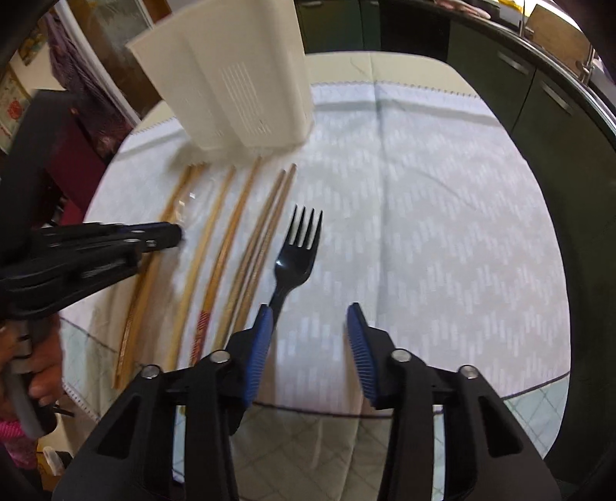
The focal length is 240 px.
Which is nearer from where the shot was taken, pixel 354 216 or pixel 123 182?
pixel 354 216

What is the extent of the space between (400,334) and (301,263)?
80 millimetres

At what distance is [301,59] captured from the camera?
0.480 ft

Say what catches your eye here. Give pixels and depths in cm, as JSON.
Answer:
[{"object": "fork", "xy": [294, 261], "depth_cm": 16.2}, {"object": "holder", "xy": [226, 81], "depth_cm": 14.4}]

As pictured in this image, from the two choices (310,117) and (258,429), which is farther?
(310,117)

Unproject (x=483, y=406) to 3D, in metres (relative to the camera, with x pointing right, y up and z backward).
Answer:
(0.058, -0.050, -0.049)

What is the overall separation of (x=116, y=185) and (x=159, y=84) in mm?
201

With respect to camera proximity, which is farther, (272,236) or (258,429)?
(272,236)

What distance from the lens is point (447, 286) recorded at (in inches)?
5.41

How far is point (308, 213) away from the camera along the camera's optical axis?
0.581 ft

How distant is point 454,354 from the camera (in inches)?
4.71

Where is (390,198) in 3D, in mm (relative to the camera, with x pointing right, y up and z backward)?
(64, 43, -170)

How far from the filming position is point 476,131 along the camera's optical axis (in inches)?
7.34

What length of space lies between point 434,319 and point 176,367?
0.186 meters

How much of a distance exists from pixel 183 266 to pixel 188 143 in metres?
0.177

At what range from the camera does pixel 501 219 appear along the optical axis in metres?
0.146

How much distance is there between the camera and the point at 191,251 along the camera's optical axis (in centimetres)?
18.4

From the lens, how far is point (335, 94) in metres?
0.240
